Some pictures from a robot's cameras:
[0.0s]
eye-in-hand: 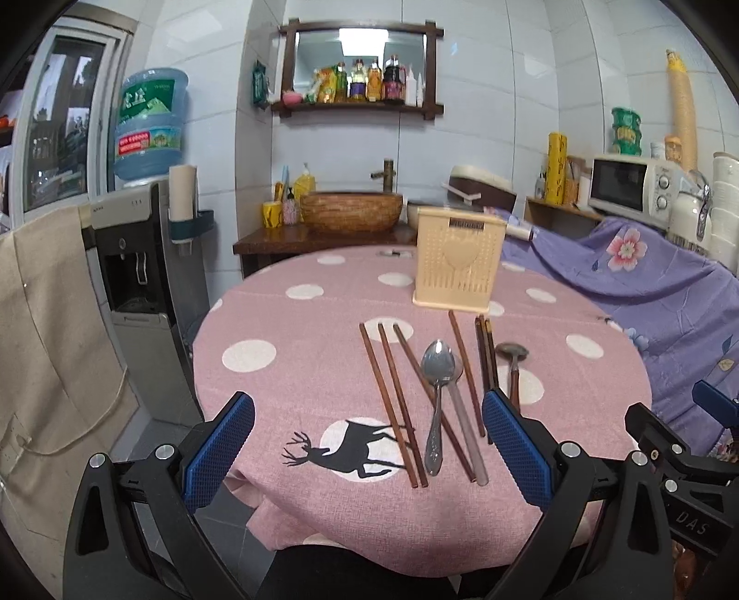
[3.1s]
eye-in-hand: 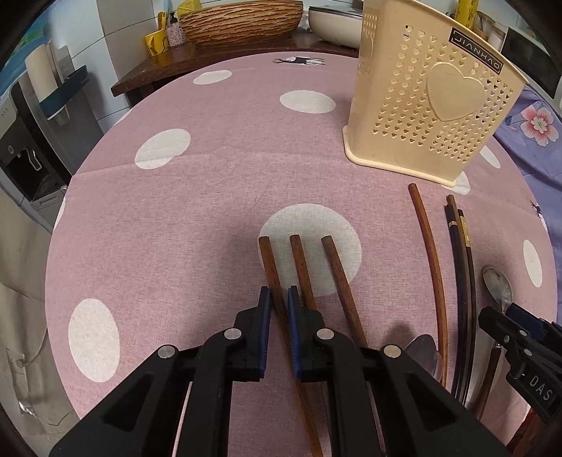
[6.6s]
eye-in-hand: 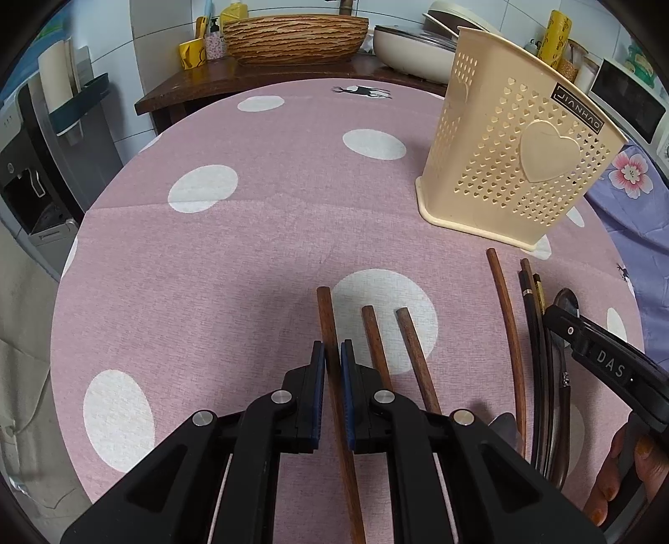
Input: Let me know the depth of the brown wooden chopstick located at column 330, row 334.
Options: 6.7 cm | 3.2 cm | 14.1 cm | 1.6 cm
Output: 14.1 cm
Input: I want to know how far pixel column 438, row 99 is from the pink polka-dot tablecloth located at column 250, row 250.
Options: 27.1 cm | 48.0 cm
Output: 48.0 cm
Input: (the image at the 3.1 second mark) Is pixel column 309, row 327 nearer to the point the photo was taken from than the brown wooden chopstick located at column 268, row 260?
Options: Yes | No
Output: Yes
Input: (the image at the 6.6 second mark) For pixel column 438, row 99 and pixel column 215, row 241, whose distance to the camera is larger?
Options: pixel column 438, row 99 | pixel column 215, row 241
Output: pixel column 438, row 99
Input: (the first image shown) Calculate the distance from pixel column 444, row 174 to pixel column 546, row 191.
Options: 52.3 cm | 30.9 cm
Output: 52.3 cm
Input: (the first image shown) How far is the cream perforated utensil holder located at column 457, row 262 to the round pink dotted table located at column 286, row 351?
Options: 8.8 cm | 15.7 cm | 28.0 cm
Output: 28.0 cm
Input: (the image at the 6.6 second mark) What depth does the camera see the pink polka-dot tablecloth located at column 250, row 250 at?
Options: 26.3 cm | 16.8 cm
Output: 16.8 cm
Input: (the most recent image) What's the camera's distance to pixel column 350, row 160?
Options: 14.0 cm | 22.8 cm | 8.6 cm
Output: 22.8 cm
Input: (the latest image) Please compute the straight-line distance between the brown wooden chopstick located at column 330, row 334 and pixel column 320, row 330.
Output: 0.7 cm
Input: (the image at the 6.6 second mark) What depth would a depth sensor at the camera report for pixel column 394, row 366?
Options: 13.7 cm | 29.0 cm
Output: 13.7 cm
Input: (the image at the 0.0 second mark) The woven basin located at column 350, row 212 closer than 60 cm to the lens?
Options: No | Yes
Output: No
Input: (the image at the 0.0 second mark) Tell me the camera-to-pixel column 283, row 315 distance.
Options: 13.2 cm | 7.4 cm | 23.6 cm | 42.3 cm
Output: 42.3 cm
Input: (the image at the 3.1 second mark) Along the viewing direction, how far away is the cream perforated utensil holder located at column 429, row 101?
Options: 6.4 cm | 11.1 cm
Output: 11.1 cm
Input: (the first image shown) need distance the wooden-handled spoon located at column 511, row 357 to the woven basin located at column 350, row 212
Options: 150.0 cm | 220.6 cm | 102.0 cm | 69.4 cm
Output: 69.4 cm
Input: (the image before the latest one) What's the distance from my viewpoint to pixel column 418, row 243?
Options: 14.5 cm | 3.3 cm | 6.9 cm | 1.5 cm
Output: 14.5 cm
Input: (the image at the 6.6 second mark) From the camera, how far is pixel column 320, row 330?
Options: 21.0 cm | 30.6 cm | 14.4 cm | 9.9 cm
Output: 14.4 cm
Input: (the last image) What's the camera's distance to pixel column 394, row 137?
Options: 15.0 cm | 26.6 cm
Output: 26.6 cm
